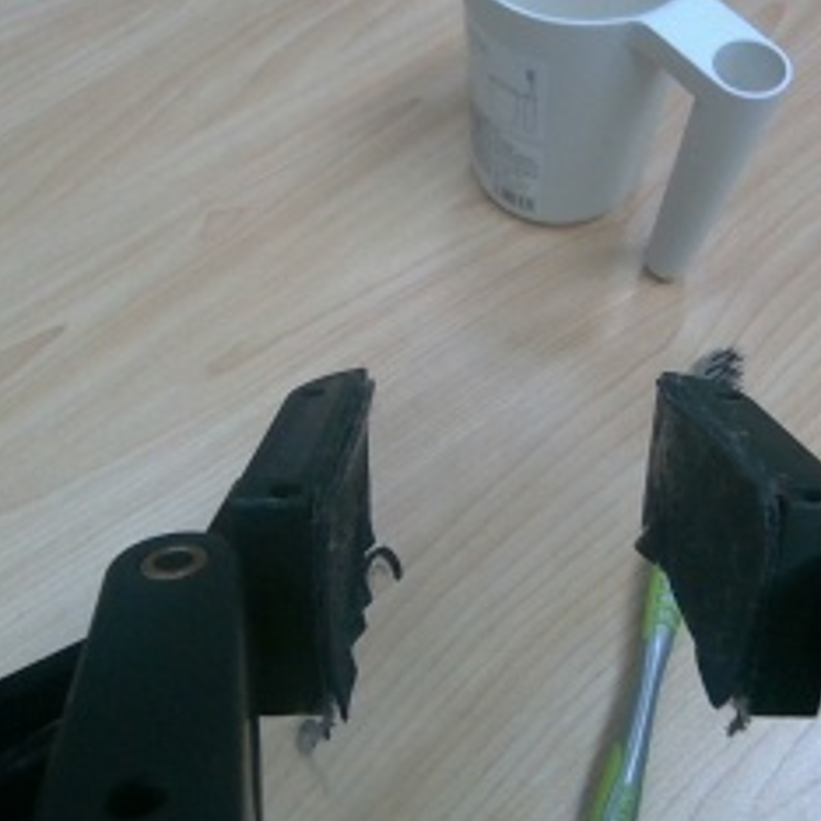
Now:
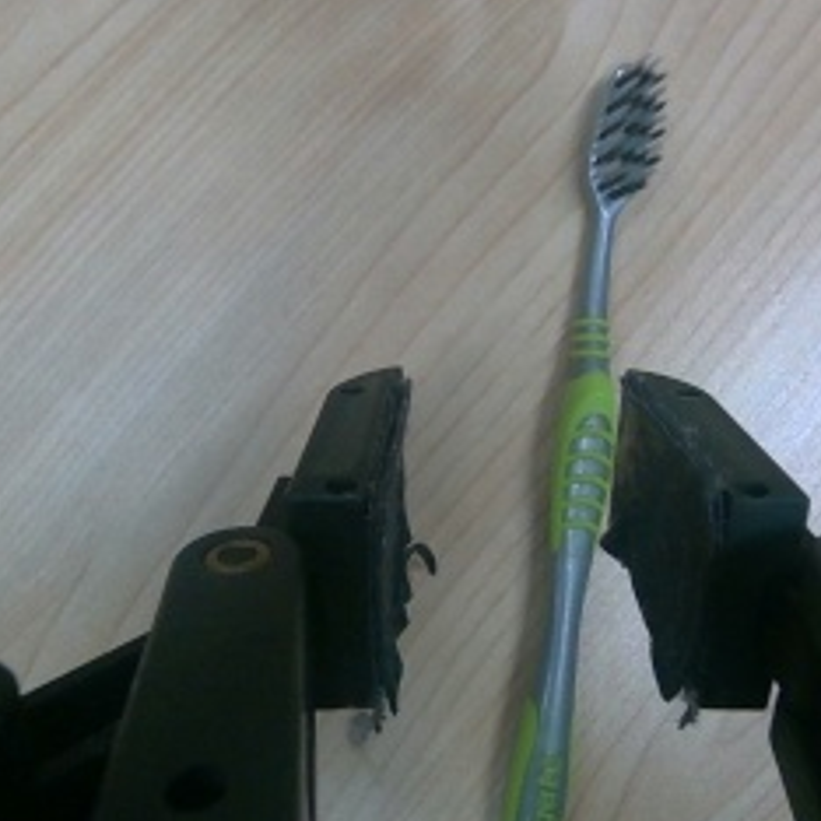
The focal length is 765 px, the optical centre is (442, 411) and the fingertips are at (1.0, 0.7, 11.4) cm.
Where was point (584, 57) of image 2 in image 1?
[692, 343]
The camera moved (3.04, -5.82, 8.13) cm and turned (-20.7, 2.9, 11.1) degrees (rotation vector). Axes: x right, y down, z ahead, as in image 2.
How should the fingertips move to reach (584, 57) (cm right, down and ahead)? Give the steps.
In image 1: (692, 343)
Lens distortion: small
With the camera's turn undone = (692, 343) rotated by (20.7, -2.9, -11.1) degrees = (628, -4)
Shift in y = -4 - 57 = -61 px
Pixels from centre = -4 - 411 = -415 px
Depth = (focal length × move down - pixels from centre × move ahead) / shift = (765 × (-5.82) - (-415) × 8.13) / (-61) = (-4452.3 - (-3373.95)) / (-61) = -1078.35 / (-61) = 17.7 cm
Right of the camera = (x - centre x) × depth / focal length = (584 - 442) × 17.7 / 765 = 3.3 cm
Down from the camera = (y - centre y) × depth / focal length = (57 - 411) × 17.7 / 765 = -8.2 cm
Offset = (right, down, depth) - fingertips = (3.3, -8.2, 17.7) - (1.0, 0.7, 11.4) = (2.3, -8.9, 6.3) cm
Is that point where the fingertips would close? no
